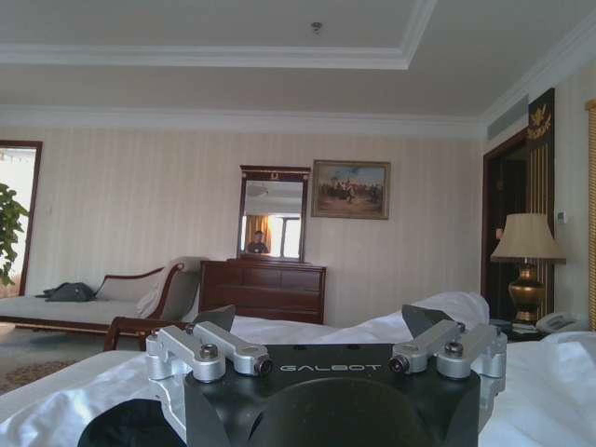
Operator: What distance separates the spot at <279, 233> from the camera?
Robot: Roughly 145.8 in.
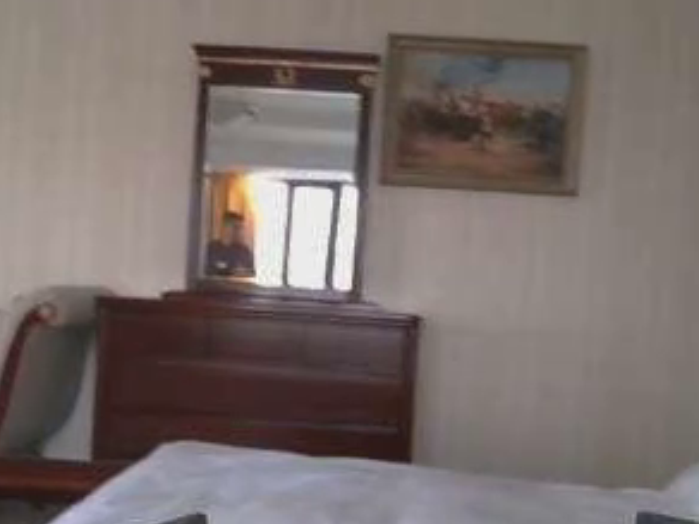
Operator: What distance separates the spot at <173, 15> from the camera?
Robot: Roughly 147.8 in.
